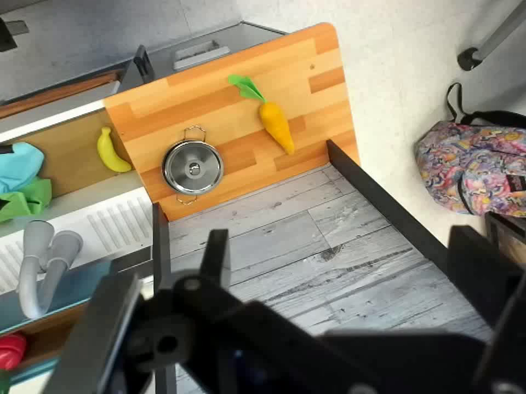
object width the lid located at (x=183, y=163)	0.10 m.
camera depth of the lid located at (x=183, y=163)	0.66 m.
